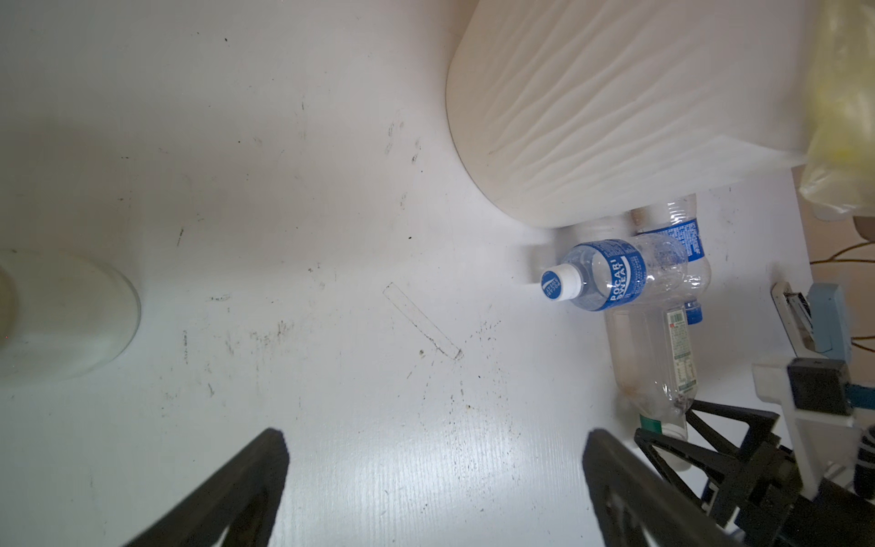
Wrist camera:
Prompt: Is the bottle seen at column 609, row 272 less than 16 centimeters from the gripper's fingertips?
Response: Nope

